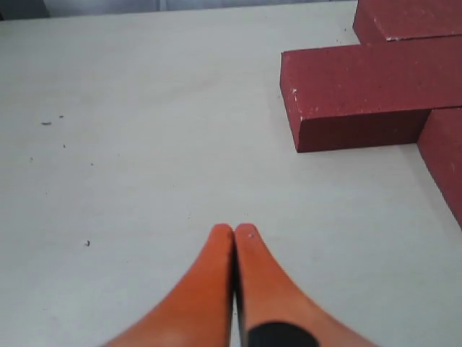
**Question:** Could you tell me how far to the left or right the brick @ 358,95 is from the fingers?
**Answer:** Right by 12.9 cm.

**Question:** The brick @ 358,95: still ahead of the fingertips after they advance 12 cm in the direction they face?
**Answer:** Yes.

